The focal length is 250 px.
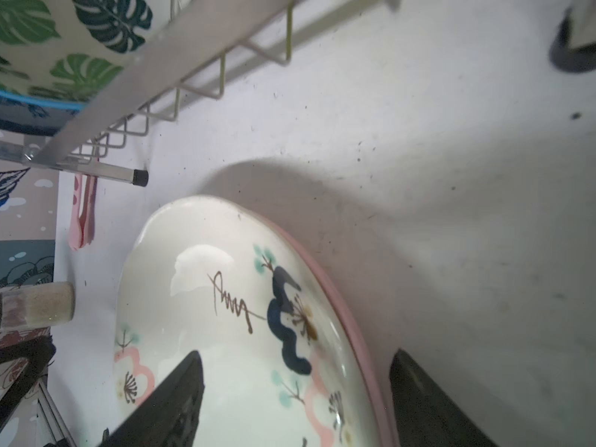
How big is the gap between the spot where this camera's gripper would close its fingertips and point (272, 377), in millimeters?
43

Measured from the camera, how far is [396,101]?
0.348 ft

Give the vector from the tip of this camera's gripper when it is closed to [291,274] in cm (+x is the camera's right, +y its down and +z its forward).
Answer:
(-0.2, -3.0, 0.5)

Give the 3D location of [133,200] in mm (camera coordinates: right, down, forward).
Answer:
(-180, -24, 274)

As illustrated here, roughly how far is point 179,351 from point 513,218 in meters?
0.197

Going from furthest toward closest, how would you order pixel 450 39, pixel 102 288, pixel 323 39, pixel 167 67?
1. pixel 102 288
2. pixel 323 39
3. pixel 450 39
4. pixel 167 67

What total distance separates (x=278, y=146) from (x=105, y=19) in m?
0.115

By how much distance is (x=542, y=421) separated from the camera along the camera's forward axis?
79 mm

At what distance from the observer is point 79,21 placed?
0.430 feet

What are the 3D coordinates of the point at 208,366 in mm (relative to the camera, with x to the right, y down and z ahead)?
(-56, 83, 158)

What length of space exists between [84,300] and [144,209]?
9.03 inches

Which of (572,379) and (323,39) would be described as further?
(323,39)

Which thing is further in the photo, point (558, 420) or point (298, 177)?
point (298, 177)

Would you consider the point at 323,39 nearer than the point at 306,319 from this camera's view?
No

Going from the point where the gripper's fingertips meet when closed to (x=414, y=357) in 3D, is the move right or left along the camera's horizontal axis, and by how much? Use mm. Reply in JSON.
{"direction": "right", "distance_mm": 48}

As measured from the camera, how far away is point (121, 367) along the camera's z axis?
0.186 m

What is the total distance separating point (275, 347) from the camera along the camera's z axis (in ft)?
0.411

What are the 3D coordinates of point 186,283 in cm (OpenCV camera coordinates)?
(-7.3, 3.7, 16.4)

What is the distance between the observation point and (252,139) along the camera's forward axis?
158 millimetres

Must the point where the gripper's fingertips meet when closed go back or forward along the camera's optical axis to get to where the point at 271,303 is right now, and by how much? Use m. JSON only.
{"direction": "forward", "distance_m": 0.028}

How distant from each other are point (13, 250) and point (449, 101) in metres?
0.759

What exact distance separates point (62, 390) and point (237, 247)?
0.534 m

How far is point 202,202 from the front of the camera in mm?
127

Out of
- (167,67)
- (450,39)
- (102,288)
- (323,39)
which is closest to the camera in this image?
(167,67)

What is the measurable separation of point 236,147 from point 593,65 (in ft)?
0.521

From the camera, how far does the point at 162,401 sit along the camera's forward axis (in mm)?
69

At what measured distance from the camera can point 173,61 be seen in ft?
0.221
